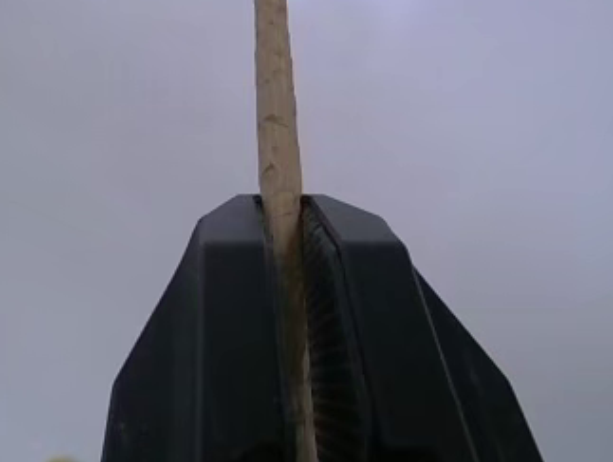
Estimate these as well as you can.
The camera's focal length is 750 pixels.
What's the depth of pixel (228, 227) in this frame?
8.2 cm
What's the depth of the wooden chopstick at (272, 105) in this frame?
10.7 cm
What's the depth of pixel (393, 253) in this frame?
7.9 cm
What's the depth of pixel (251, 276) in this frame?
7.3 cm
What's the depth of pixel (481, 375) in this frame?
7.1 cm
